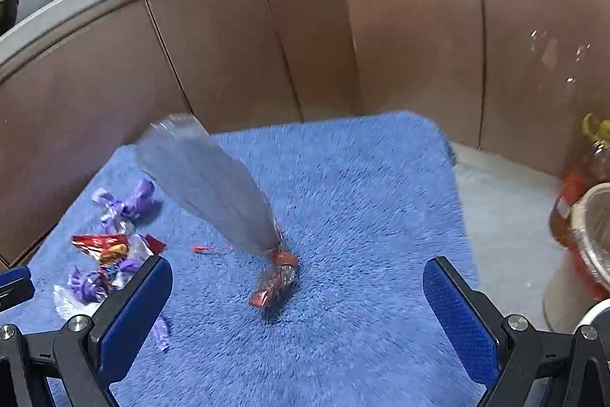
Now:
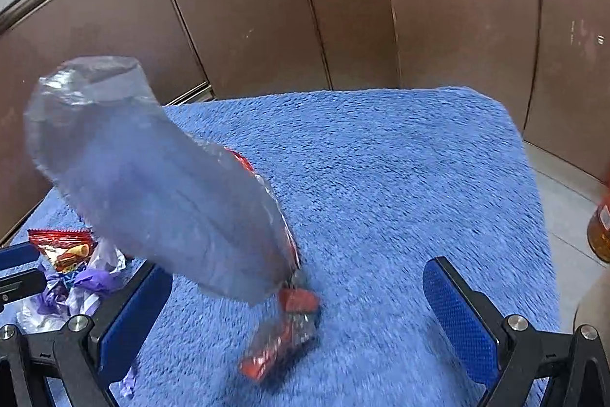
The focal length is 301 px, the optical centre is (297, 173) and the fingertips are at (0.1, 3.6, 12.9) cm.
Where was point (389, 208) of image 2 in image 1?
[342, 201]
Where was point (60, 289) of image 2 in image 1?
[100, 282]
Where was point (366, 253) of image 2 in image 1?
[327, 230]
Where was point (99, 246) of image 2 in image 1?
[133, 244]
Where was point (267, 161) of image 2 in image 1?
[253, 177]
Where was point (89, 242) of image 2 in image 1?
[125, 242]
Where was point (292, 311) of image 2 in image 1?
[280, 264]
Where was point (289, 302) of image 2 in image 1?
[278, 259]
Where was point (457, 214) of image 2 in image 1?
[389, 201]
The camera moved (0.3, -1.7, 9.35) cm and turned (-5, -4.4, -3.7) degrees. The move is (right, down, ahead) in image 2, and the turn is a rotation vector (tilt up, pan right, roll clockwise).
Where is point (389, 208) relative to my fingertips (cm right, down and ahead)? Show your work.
In image 1: (342, 201)
Lens distortion: small
Without the rotation = (342, 201) rotated by (5, 4.4, 3.7) degrees = (365, 178)
Parallax in y = 178 - 208 = -30 px
Pixels from centre = 178 - 173 = 5 px
Depth = (focal length * move down - pixels from centre * move ahead) / parallax = (301 * (-1.7) - 5 * 9.35) / (-30) = (-511.7 - 46.75) / (-30) = -558.45 / (-30) = 18.6 cm
Right of the camera ~ 5.9 cm
Down from the camera ~ 2.3 cm
Offset = (right, down, depth) - fingertips = (5.9, 2.3, 18.6) - (0.1, 3.6, 12.9) = (5.8, -1.3, 5.7) cm
Would closing now pinch that exact spot? no
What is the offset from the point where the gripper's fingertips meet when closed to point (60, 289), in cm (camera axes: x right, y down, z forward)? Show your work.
In image 1: (100, 282)
Lens distortion: too large to triangulate
Depth by eye ~ 16.6 cm
Right of the camera ~ -18.5 cm
Down from the camera ~ 9.1 cm
Offset = (right, down, depth) - fingertips = (-18.5, 9.1, 16.6) - (0.1, 3.6, 12.9) = (-18.6, 5.5, 3.7) cm
Would closing now pinch that exact spot? no
